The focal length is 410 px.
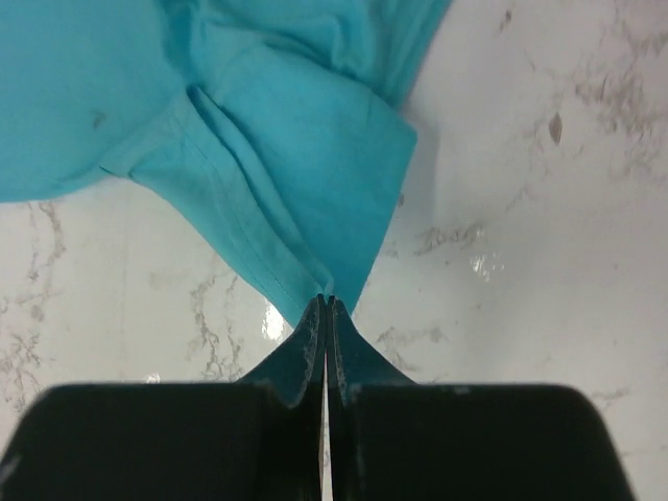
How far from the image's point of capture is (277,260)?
0.207 meters

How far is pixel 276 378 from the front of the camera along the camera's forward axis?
0.080m

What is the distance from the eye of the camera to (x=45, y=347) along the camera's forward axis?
0.315 meters

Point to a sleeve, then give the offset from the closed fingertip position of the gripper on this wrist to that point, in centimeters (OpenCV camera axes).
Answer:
(303,157), offset (-1.2, -6.7, 5.3)

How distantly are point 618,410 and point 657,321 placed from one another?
0.050 meters

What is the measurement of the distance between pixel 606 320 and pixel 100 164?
0.976 ft

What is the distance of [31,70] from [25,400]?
258 millimetres

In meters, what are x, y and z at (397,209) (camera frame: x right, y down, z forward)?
(0.035, -0.023, 0.219)

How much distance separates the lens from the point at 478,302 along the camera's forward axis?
217 mm

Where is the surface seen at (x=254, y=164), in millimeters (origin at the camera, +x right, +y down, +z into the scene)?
(-40, -45, 210)

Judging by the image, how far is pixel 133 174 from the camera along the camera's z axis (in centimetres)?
24.0

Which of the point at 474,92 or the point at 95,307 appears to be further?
the point at 95,307

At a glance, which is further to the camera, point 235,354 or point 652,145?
point 235,354

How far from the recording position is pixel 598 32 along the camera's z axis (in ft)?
0.588

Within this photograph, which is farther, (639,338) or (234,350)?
(234,350)

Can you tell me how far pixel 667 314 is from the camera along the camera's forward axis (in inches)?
7.60

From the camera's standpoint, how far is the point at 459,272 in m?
0.216

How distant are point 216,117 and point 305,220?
0.073m
